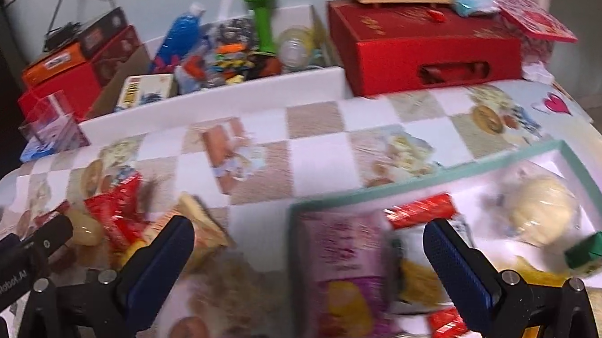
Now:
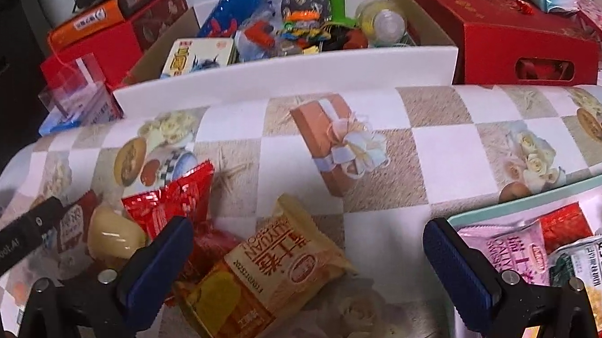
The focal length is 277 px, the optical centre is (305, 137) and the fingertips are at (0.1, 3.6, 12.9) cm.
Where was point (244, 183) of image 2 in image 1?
[165, 188]
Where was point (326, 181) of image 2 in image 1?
[219, 184]
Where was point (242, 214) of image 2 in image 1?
[163, 210]
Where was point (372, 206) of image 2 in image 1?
[250, 200]
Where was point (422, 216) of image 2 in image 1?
[288, 207]
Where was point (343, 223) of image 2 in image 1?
[228, 213]
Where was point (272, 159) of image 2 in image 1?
[184, 170]
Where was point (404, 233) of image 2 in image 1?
[273, 219]
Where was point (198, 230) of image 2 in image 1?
[132, 219]
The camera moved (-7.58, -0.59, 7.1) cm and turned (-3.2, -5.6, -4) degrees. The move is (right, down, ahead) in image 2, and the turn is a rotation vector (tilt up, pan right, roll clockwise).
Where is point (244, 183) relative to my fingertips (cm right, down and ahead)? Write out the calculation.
In image 1: (165, 188)
Lens distortion: too large to triangulate
Estimated depth ≈ 20.3 cm
Right of the camera ≈ -4.6 cm
Down from the camera ≈ 3.5 cm
From the fingertips = (right, down, depth) − fingertips = (-4.6, 3.5, 20.3) − (0.1, 3.6, 12.9) = (-4.7, -0.1, 7.4) cm
Between the fingers? no
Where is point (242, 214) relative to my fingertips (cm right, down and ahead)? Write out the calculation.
In image 1: (163, 210)
Lens distortion: too large to triangulate
Estimated depth ≈ 18.9 cm
Right of the camera ≈ -4.6 cm
Down from the camera ≈ 5.6 cm
From the fingertips = (right, down, depth) − fingertips = (-4.6, 5.6, 18.9) − (0.1, 3.6, 12.9) = (-4.7, 2.0, 6.0) cm
Between the fingers? no
